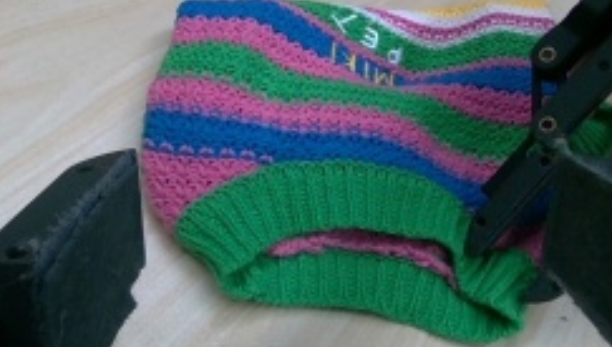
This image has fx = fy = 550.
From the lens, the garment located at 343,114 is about 0.196 meters away.
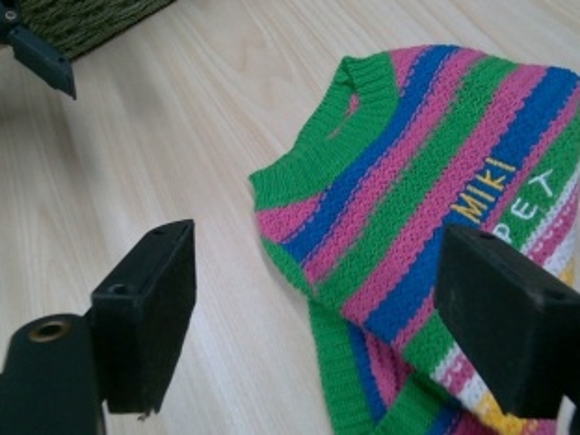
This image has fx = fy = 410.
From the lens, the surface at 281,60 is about 0.270 meters away.
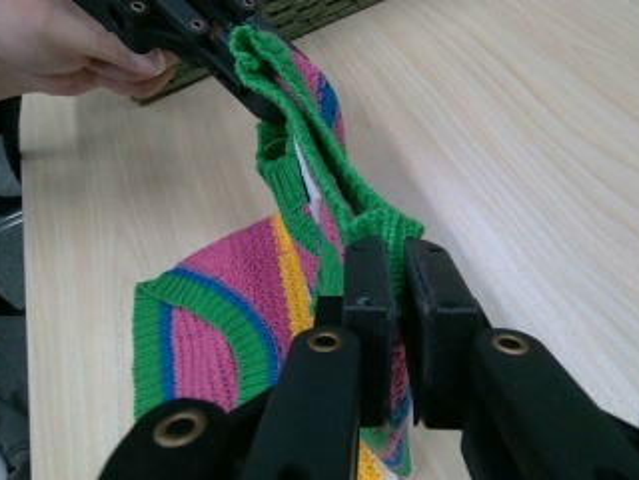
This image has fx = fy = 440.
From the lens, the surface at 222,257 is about 0.268 meters away.
